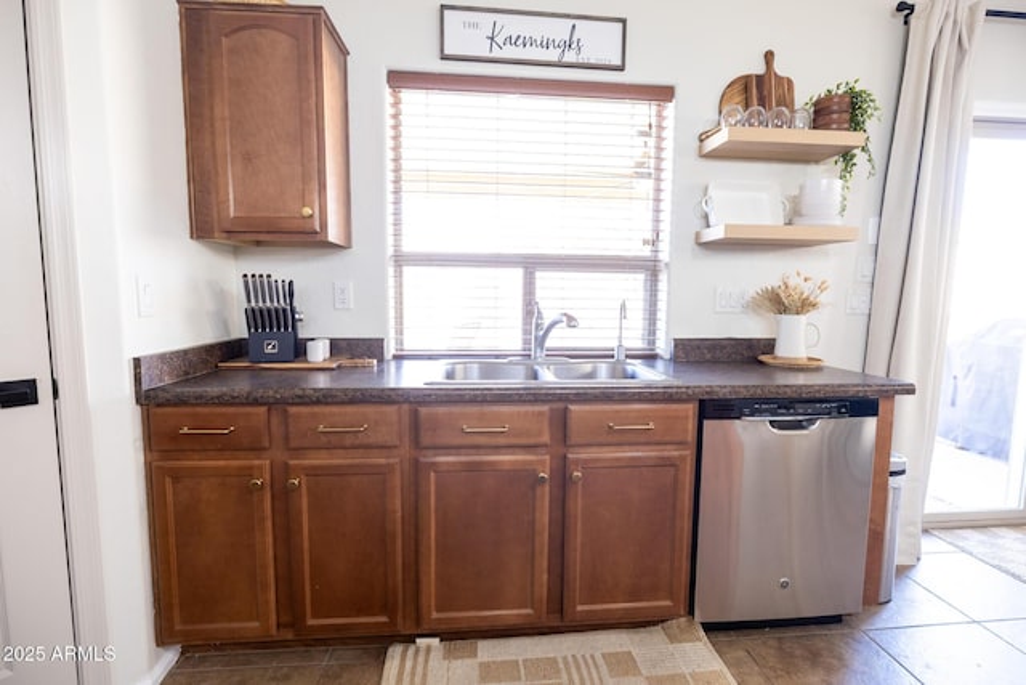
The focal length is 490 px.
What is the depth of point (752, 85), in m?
2.170
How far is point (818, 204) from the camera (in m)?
2.086
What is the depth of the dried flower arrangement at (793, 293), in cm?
219.3
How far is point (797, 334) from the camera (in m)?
2.125
